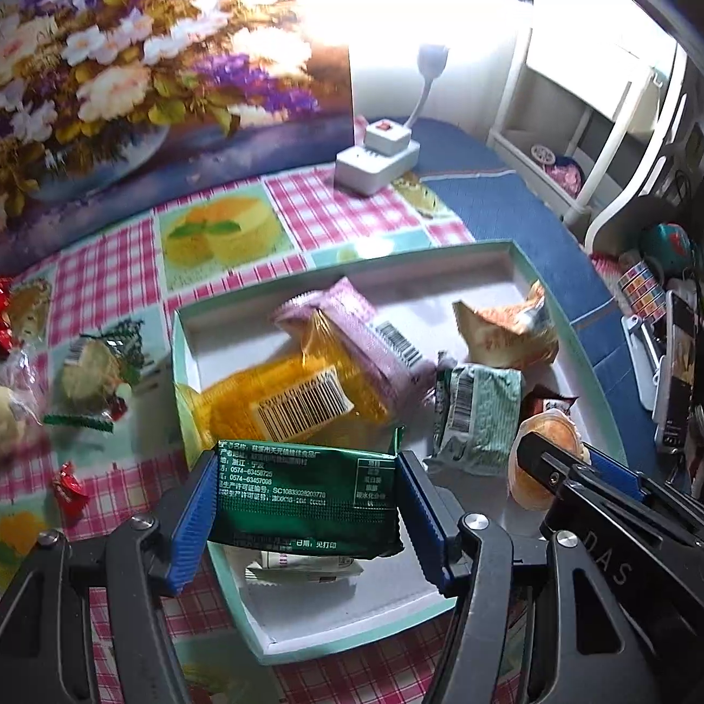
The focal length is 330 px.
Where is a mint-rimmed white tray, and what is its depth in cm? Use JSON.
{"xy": [415, 612], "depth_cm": 14.6}
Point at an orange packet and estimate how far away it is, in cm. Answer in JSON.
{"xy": [285, 401], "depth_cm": 15.9}
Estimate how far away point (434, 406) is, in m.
0.213
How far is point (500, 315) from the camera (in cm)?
19.5
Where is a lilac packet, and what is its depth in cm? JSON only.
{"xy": [361, 336], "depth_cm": 19.3}
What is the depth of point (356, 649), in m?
0.152
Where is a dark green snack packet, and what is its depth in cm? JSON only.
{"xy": [307, 499], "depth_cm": 10.7}
